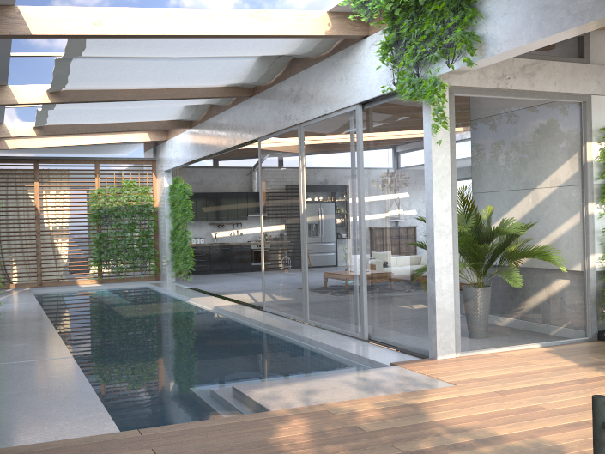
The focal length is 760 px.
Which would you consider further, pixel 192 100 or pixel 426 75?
pixel 192 100

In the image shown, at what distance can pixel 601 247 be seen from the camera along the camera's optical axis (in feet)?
26.5

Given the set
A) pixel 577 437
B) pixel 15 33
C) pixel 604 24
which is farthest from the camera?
pixel 15 33

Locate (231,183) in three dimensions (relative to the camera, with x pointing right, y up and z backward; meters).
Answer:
(-2.06, 1.27, -22.31)

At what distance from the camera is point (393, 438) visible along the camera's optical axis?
184 inches

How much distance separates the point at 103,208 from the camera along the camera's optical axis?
19.1m

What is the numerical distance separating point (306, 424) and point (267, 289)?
22.5ft

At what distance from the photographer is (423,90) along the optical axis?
278 inches

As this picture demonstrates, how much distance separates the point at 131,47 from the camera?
854cm

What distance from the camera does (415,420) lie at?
5081 millimetres

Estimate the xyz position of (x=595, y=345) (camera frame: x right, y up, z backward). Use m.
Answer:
(3.03, -1.23, -7.71)

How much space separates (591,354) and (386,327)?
7.30 feet

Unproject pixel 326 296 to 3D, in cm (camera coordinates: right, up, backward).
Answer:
(31, -89, -977)

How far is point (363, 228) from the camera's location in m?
8.75

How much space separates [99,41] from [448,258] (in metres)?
4.34

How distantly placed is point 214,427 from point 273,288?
6.56 meters

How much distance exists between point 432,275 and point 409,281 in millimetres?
645

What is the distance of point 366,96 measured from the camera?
8.53m

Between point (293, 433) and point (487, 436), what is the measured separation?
1.23 metres

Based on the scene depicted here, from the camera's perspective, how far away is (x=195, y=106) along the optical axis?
14760 millimetres

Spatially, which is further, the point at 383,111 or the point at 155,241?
the point at 155,241

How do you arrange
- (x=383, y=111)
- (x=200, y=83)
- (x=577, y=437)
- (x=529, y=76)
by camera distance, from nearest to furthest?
(x=577, y=437) < (x=529, y=76) < (x=383, y=111) < (x=200, y=83)

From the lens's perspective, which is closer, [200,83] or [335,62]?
[335,62]
